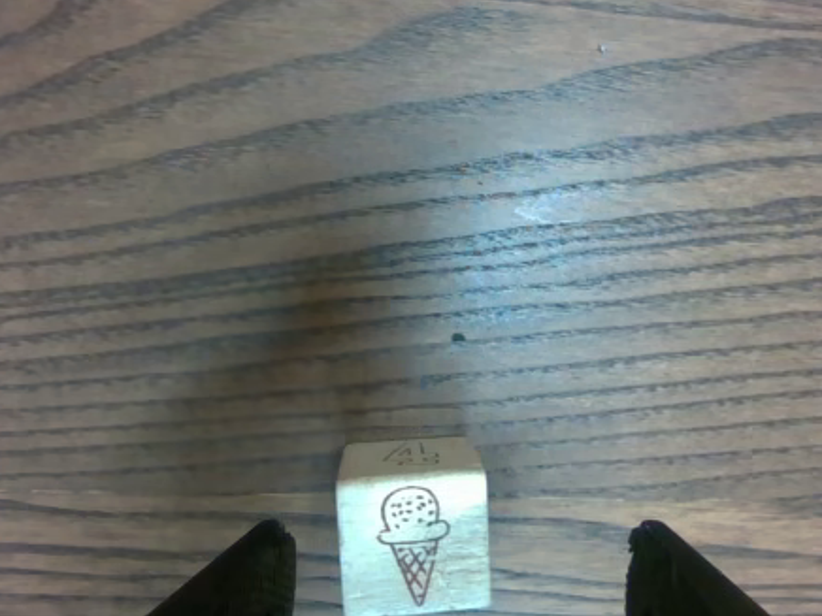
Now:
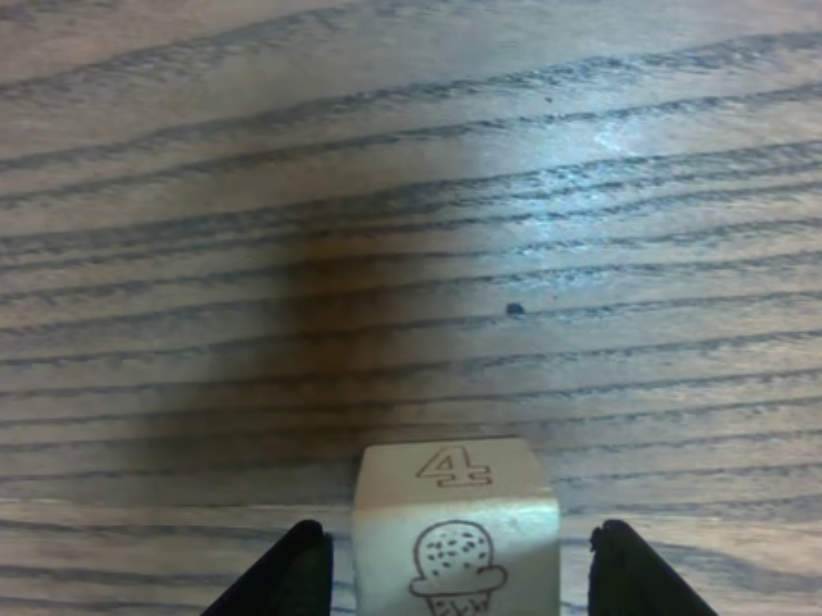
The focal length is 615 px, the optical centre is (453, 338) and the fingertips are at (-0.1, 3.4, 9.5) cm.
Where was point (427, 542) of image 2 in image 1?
[390, 503]
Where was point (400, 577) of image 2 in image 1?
[371, 530]
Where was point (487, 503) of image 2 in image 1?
[435, 473]
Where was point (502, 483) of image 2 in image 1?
[447, 462]
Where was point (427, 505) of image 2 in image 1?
[390, 476]
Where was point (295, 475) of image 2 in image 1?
[291, 468]
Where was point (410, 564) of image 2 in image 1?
[378, 519]
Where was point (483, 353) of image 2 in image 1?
[435, 371]
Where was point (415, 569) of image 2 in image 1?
[382, 524]
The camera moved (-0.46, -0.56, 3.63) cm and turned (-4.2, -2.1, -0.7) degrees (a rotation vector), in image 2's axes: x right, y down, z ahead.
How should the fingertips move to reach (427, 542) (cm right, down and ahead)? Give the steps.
Match in image 1: (390, 503)
Lens distortion: small
Without the rotation = (390, 503) rotated by (4.2, 2.1, 0.7) degrees = (412, 454)
Shift in y = 454 - 542 = -88 px
Pixels from centre = 454 - 338 = 116 px
Depth = (focal length · move down - pixels from centre · move ahead) / shift = (615 · (-0.56) - 116 · 3.63) / (-88) = (-344.4 - 421.08) / (-88) = -765.48 / (-88) = 8.7 cm
Right of the camera = (x - centre x) · depth / focal length = (427 - 453) · 8.7 / 615 = -0.4 cm
Down from the camera = (y - centre y) · depth / focal length = (542 - 338) · 8.7 / 615 = 2.9 cm
From the fingertips = (right, down, depth) - fingertips = (-0.4, 2.9, 8.7) - (-0.1, 3.4, 9.5) = (-0.3, -0.5, -0.8) cm
Between the fingers? yes
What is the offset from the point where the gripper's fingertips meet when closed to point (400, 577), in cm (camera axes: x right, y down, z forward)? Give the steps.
Match in image 1: (371, 530)
Lens distortion: small
Without the rotation = (371, 530) rotated by (4.2, 2.1, 0.7) degrees = (393, 480)
Shift in y = 480 - 577 = -97 px
Pixels from centre = 480 - 338 = 142 px
Depth = (focal length · move down - pixels from centre · move ahead) / shift = (615 · (-0.56) - 142 · 3.63) / (-97) = (-344.4 - 515.46) / (-97) = -859.86 / (-97) = 8.9 cm
Right of the camera = (x - centre x) · depth / focal length = (400 - 453) · 8.9 / 615 = -0.8 cm
Down from the camera = (y - centre y) · depth / focal length = (577 - 338) · 8.9 / 615 = 3.5 cm
From the fingertips = (right, down, depth) - fingertips = (-0.8, 3.5, 8.9) - (-0.1, 3.4, 9.5) = (-0.7, 0.1, -0.6) cm
Between the fingers? yes
